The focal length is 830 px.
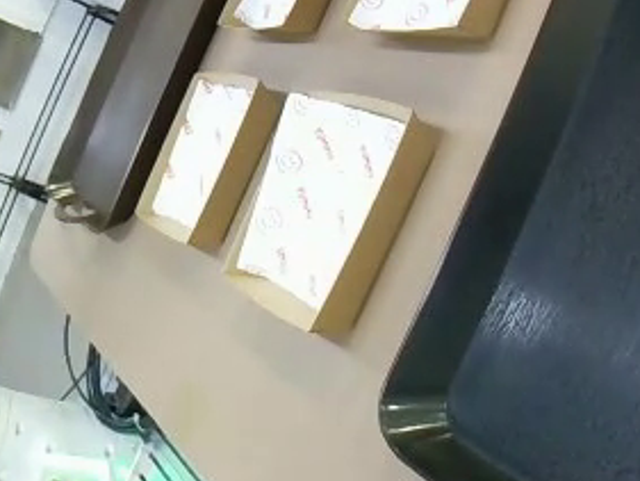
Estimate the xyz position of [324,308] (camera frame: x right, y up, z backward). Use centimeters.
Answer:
(0.3, -4.0, -48.1)

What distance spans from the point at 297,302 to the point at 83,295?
0.413 meters

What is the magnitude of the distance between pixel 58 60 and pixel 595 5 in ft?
12.859

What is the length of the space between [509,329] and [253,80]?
0.347 meters

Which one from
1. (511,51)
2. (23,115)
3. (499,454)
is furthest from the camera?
(23,115)

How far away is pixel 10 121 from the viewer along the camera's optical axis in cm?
393.3

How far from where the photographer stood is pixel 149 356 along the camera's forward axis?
703 mm

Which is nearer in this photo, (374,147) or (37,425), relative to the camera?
(374,147)

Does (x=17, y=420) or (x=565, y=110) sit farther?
(x=17, y=420)

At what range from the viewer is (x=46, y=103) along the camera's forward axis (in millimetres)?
3999

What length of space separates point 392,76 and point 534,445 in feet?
0.947

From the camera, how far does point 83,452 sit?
0.951m

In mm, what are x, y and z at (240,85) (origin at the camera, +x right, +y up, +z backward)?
(-66, 133, -698)

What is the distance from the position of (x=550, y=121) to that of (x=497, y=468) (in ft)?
0.574

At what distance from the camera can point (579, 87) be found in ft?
1.353

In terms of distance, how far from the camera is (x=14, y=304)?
3938 millimetres

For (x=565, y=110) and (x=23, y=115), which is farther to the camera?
(x=23, y=115)

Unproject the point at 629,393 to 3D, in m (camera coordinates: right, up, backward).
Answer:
(0.133, -0.062, -0.332)

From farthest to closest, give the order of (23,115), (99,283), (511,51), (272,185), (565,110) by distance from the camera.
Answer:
(23,115)
(99,283)
(272,185)
(511,51)
(565,110)

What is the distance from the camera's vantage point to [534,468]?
357mm

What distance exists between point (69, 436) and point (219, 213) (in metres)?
0.452

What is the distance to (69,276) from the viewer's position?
929 mm

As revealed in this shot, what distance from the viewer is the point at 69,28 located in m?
3.954
